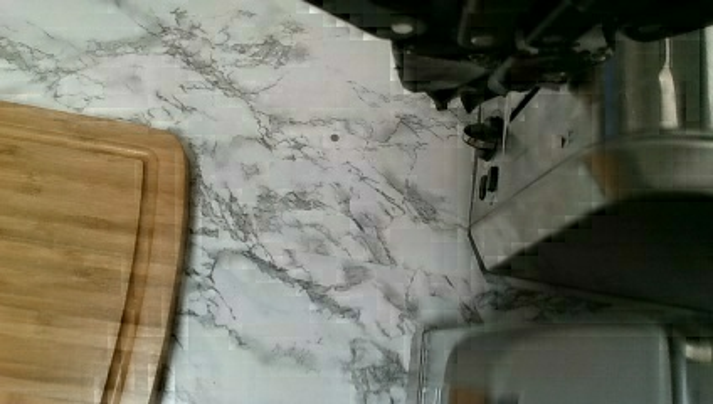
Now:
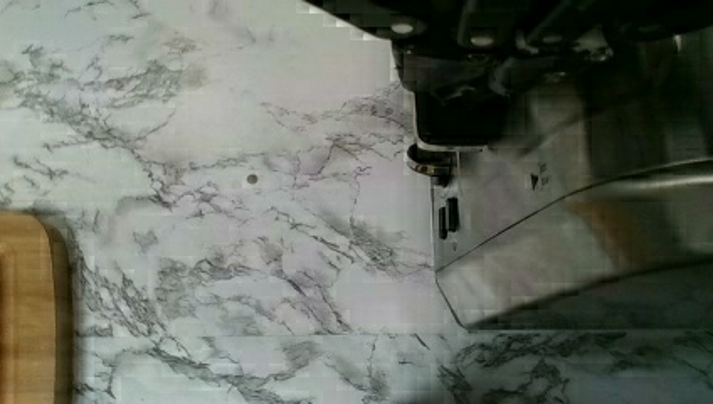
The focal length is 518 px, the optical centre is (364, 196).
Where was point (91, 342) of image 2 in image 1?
[200, 239]
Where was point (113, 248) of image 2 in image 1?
[225, 172]
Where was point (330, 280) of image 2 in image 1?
[385, 224]
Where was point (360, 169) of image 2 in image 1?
[419, 143]
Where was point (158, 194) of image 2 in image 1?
[263, 137]
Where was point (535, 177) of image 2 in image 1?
[564, 139]
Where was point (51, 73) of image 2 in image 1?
[190, 31]
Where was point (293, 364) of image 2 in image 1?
[349, 281]
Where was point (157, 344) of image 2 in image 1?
[250, 248]
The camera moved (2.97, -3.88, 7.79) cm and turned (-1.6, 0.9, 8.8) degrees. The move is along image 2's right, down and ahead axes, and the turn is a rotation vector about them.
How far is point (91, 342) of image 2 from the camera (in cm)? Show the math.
Same point in image 1: (200, 239)
Lens distortion: small
Corrected for the turn = (200, 239) rotated by (1.6, -0.9, -8.8) degrees = (199, 250)
Disparity in x = 199 - 91 = 108 px
Pixels from centre = 199 - 364 = -165 px
Depth = (focal length * move right - pixels from centre * move ahead) / disparity = (518 * 2.97 - (-165) * 7.79) / 108 = (1538.46 - (-1285.35)) / 108 = 2823.81 / 108 = 26.1 cm
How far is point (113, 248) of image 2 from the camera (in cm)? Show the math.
Same point in image 1: (225, 172)
Lens distortion: small
Corrected for the turn = (225, 172) rotated by (1.6, -0.9, -8.8) degrees = (213, 180)
Disparity in x = 213 - 113 = 100 px
Pixels from centre = 213 - 364 = -151 px
Depth = (focal length * move right - pixels from centre * move ahead) / disparity = (518 * 2.97 - (-151) * 7.79) / 100 = (1538.46 - (-1176.29)) / 100 = 2714.75 / 100 = 27.1 cm
